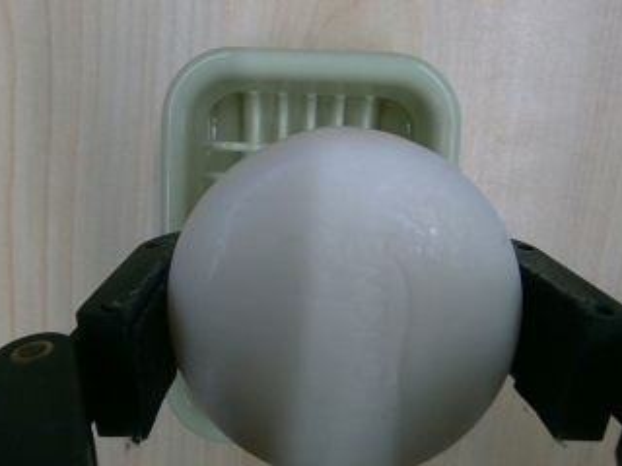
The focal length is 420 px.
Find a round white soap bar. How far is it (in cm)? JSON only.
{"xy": [345, 288], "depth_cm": 6.7}
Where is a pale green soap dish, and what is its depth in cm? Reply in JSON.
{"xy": [251, 96], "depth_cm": 13.0}
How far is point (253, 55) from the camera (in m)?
0.119
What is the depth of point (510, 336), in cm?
7.4
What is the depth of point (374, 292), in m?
0.067
